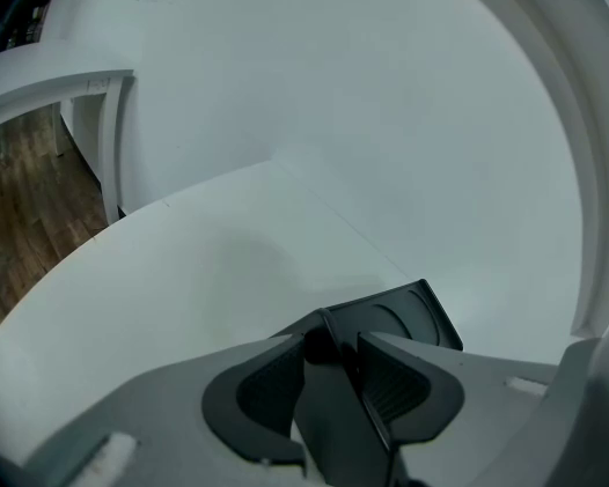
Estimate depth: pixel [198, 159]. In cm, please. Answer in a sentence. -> The z-distance from the camera to pixel [198, 159] is 36.6 centimetres.
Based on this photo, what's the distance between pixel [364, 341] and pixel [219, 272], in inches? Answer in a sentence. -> The 3D distance between pixel [364, 341] and pixel [219, 272] comes to 6.1 inches.
